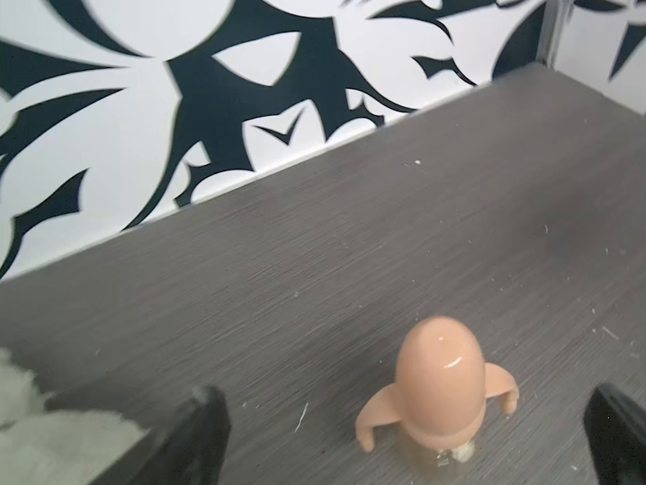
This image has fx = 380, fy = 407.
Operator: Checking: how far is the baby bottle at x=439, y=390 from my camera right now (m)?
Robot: About 0.22 m from the camera.
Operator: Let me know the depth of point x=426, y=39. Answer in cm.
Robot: Roughly 61 cm.
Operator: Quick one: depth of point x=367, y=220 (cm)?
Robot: About 50 cm from the camera.
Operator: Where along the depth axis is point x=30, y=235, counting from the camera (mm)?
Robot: The depth is 556 mm.
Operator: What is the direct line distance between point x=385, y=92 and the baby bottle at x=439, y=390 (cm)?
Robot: Roughly 54 cm in a straight line.
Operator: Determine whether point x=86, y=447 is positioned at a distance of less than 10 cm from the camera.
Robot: no
